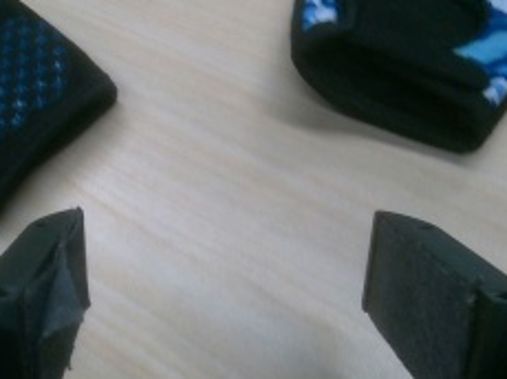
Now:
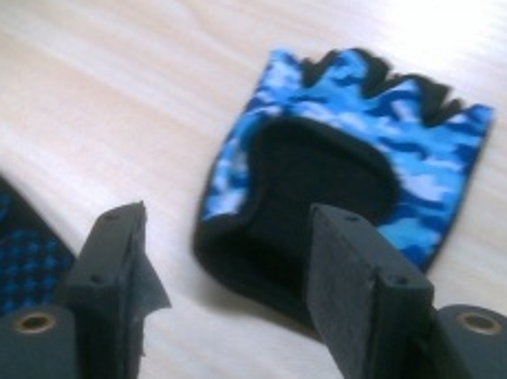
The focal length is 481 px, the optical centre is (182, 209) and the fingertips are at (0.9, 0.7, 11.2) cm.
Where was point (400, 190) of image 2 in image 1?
[488, 9]
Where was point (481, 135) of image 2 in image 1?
out of view
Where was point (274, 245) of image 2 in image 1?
[378, 50]
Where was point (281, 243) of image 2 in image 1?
[385, 48]
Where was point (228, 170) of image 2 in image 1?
out of view
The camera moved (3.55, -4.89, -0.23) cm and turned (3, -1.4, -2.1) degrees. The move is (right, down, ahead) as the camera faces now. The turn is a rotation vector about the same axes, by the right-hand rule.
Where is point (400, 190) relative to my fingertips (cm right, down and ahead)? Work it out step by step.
Match in image 1: (488, 9)
Lens distortion: small
Without the rotation = (488, 9) rotated by (-3, 1.4, 2.1) degrees = (505, 46)
Shift in y = 46 - 190 = -144 px
Pixels from centre = 46 - 209 = -163 px
Depth = (focal length * move down - pixels from centre * move ahead) / shift = (481 * (-4.89) - (-163) * (-0.23)) / (-144) = (-2352.09 - 37.49) / (-144) = -2389.58 / (-144) = 16.6 cm
Right of the camera = (x - centre x) * depth / focal length = (400 - 182) * 16.6 / 481 = 7.5 cm
Down from the camera = (y - centre y) * depth / focal length = (190 - 209) * 16.6 / 481 = -0.7 cm
From the fingertips = (right, down, depth) - fingertips = (7.5, -0.7, 16.6) - (0.9, 0.7, 11.2) = (6.6, -1.4, 5.4) cm
Would the fingertips close on that exact spot? no
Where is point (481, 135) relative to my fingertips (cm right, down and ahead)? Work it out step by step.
Match in image 1: out of view, so can't triangulate
Depth by eye ~ 17.6 cm
Right of the camera ~ 11.1 cm
Down from the camera ~ -2.7 cm
From the fingertips = (right, down, depth) - fingertips = (11.1, -2.7, 17.6) - (0.9, 0.7, 11.2) = (10.2, -3.4, 6.4) cm
Would the fingertips close on that exact spot? no
